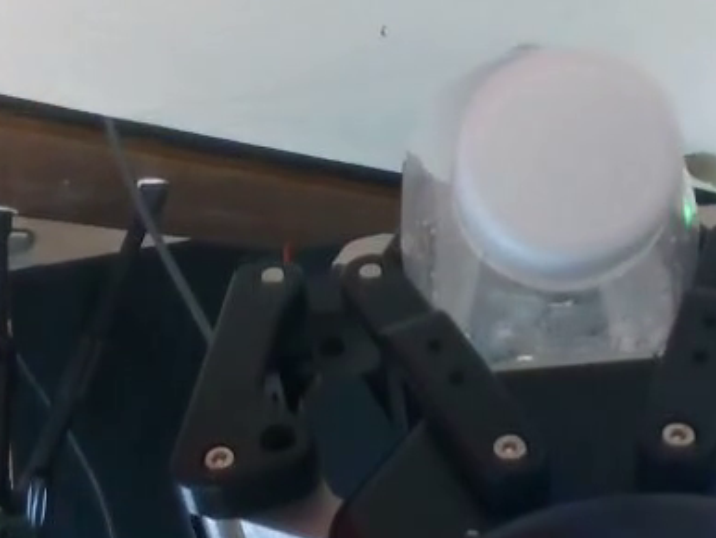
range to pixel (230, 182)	41.8 inches.
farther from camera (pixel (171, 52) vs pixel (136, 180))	Pixel (136, 180).
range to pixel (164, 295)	66.5 inches.
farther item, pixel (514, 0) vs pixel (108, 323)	Pixel (108, 323).
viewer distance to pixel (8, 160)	39.4 inches.
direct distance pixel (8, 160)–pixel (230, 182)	7.6 inches.
